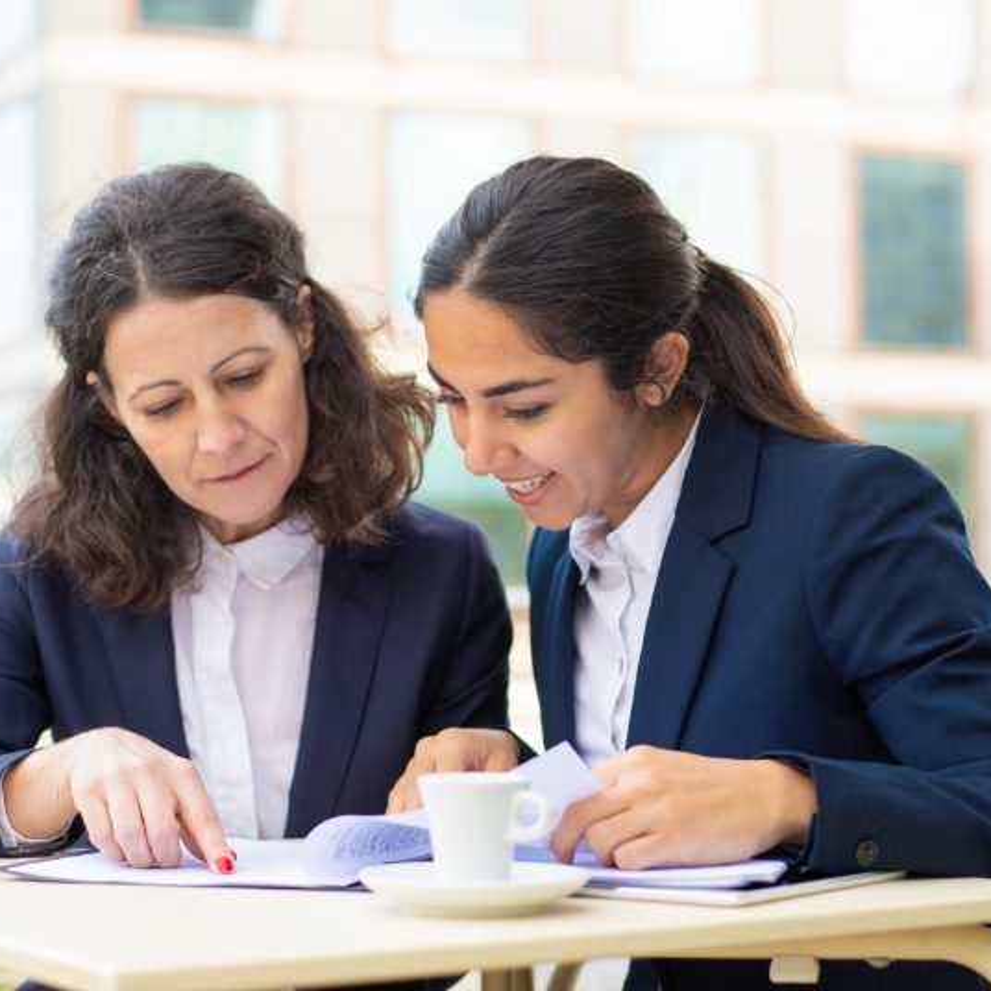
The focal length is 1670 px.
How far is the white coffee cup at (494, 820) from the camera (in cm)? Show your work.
Opposite edges: (425, 813), (555, 814)
Actual size ~ 8.3 cm
Size in the image = sqrt((555 - 425)**2 + (814 - 813)**2) = 130 px
Distance = focal length * actual size / size in the image = 1670 * 8.3 / 130 = 106.6 cm
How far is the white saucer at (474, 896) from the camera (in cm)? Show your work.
Opposite edges: (359, 879), (587, 882)
Actual size ~ 14.2 cm
Size in the image = sqrt((587 - 359)**2 + (882 - 879)**2) = 228 px
Distance = focal length * actual size / size in the image = 1670 * 14.2 / 228 = 104.0 cm
